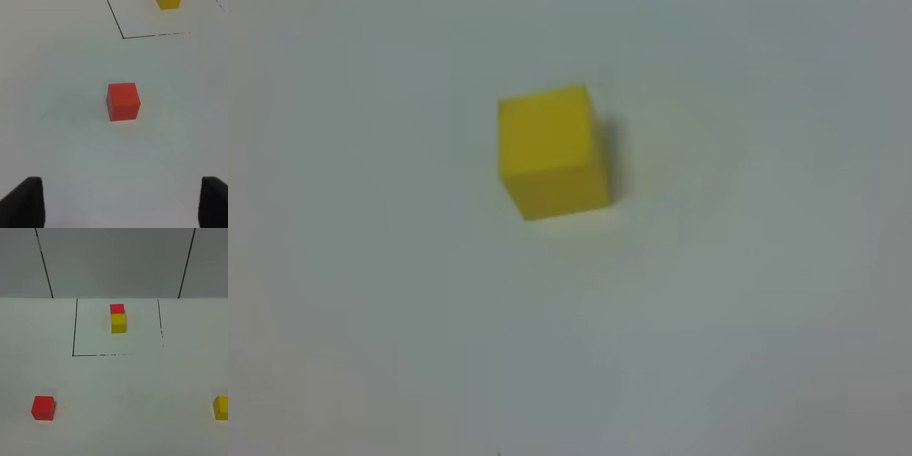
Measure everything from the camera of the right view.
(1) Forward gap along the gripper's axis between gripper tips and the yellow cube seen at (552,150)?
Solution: roughly 24.7 centimetres
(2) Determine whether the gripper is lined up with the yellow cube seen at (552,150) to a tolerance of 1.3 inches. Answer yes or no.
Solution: no
